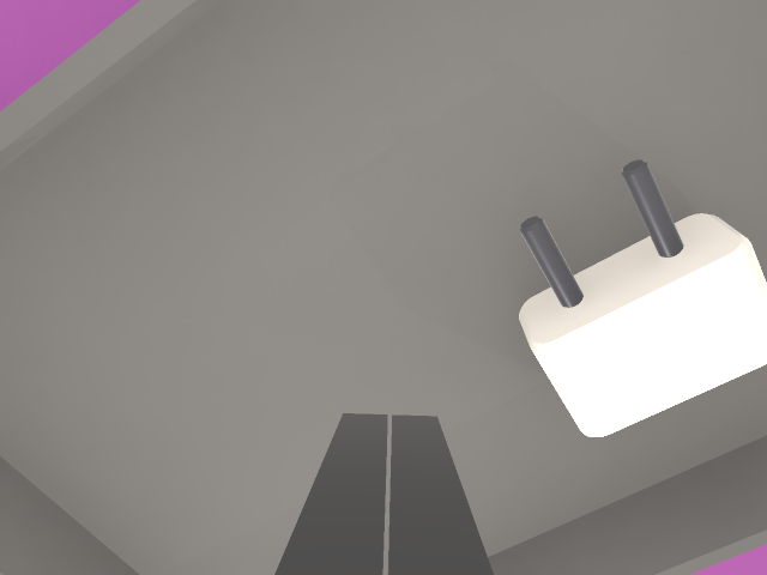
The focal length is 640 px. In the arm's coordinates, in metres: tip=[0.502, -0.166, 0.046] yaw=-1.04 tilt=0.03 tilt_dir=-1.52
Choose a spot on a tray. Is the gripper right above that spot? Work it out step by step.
Tray: pixel (360, 273)
Spot straight below the gripper: (387, 325)
Error right in the picture ≈ -0.006 m
Error up in the picture ≈ 0.012 m
Picture right, in the arm's axes = (cos(yaw), sin(yaw)) = (cos(-1.04), sin(-1.04)) = (0.506, -0.862)
Picture up, in the arm's axes = (-sin(yaw), cos(yaw)) = (0.862, 0.506)
Move = error right × picture right + error up × picture up = -0.006 × (0.506, -0.862) + 0.012 × (0.862, 0.506) = (0.007, 0.011) m
Goal = tip + move = (0.502, -0.166) + (0.007, 0.011) = (0.509, -0.155) m
Length of the move = √(0.007² + 0.011²) = 0.013 m
Lined up (within 0.02 m)? 0.013 < 0.02, so yes
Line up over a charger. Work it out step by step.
Charger: pixel (646, 314)
Spot straight below the gripper: (387, 325)
Error right in the picture ≈ 0.043 m
Error up in the picture ≈ 0.014 m
Picture right, in the arm's axes = (cos(yaw), sin(yaw)) = (cos(-1.04), sin(-1.04)) = (0.506, -0.862)
Picture up, in the arm's axes = (-sin(yaw), cos(yaw)) = (0.862, 0.506)
Move = error right × picture right + error up × picture up = 0.043 × (0.506, -0.862) + 0.014 × (0.862, 0.506) = (0.034, -0.030) m
Goal = tip + move = (0.502, -0.166) + (0.034, -0.030) = (0.536, -0.196) m
Length of the move = √(0.034² + (-0.030)²) = 0.045 m
Lined up before the move (within 0.02 m)? 0.045 ≥ 0.02, so no
